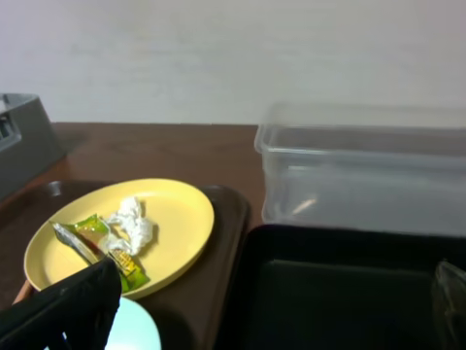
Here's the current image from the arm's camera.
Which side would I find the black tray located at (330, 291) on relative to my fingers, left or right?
Right.
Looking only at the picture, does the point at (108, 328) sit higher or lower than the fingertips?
Lower.
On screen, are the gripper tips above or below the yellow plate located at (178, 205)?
Below.
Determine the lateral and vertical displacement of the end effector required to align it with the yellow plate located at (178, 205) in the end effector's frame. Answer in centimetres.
Left 11.5 centimetres, then down 12.4 centimetres.
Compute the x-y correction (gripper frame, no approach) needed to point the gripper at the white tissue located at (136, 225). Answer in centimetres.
Left 14.3 centimetres, then down 11.6 centimetres.
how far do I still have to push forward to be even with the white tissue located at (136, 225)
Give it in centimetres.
20.7 centimetres.
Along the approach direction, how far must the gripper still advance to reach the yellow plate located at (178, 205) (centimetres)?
26.2 centimetres.
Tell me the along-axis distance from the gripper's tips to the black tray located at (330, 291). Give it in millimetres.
146 millimetres.
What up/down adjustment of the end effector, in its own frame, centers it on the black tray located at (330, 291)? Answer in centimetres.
Down 14.6 centimetres.
